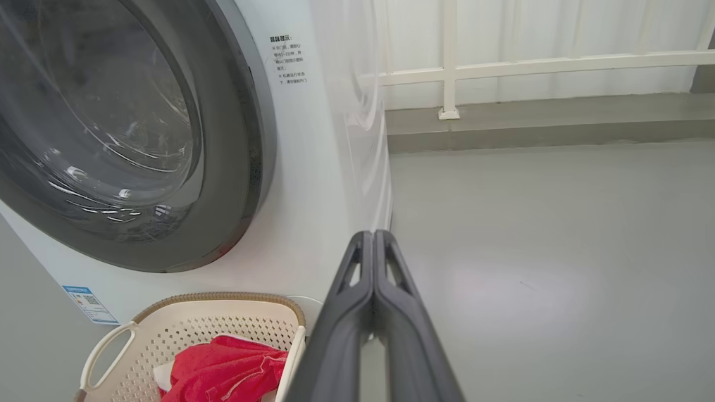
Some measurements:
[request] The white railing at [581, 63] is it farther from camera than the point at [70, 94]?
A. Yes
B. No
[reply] A
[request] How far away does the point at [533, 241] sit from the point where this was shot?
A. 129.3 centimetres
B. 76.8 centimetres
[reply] B
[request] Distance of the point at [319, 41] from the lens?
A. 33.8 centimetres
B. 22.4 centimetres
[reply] A
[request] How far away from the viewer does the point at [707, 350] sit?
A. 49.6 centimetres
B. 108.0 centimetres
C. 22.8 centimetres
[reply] A
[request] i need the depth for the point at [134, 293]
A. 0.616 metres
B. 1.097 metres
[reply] A
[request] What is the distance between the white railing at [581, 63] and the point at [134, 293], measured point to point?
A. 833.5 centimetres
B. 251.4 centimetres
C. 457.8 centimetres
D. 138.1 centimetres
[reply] D
